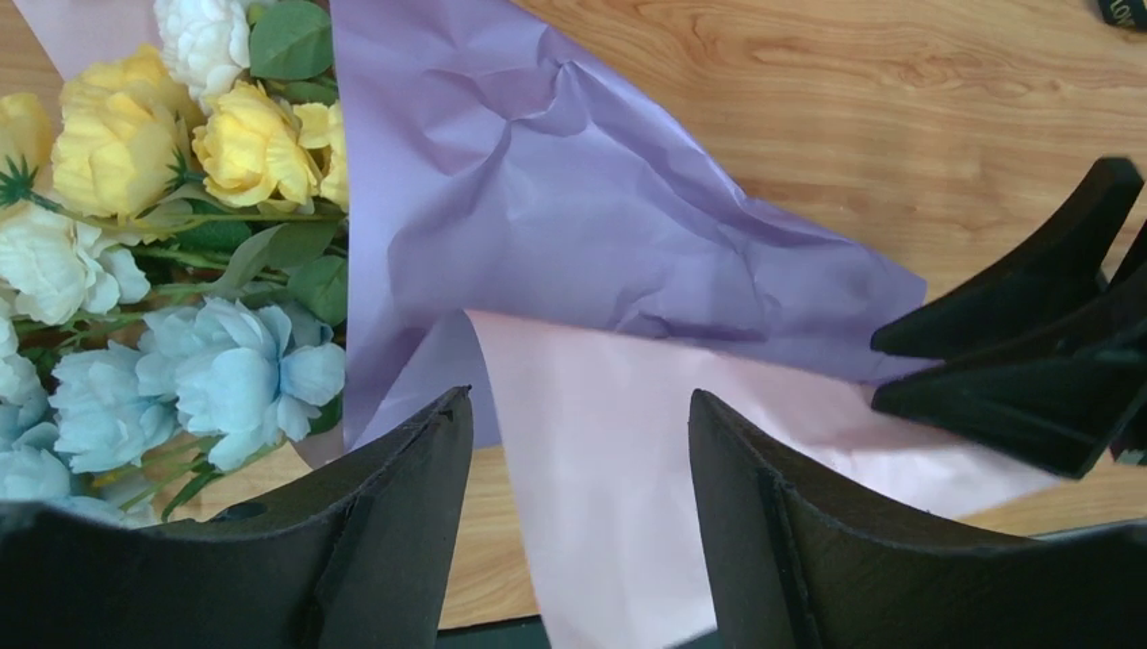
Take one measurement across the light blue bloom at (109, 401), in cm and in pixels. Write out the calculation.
Real size ≈ 4.7 cm
Opposite edges: (99, 350), (122, 464)
Size in pixels = √((122 − 99)² + (464 − 350)²) = 116 px
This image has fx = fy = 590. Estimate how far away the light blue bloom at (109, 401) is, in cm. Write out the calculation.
Depth = focal length × real size ÷ size in pixels = 590 × 4.7 ÷ 116 = 23.9 cm
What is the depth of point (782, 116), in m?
0.395
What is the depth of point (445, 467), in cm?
11.7
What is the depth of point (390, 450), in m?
0.098
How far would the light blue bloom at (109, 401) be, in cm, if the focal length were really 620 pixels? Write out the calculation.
Depth = focal length × real size ÷ size in pixels = 620 × 4.7 ÷ 116 = 25.1 cm
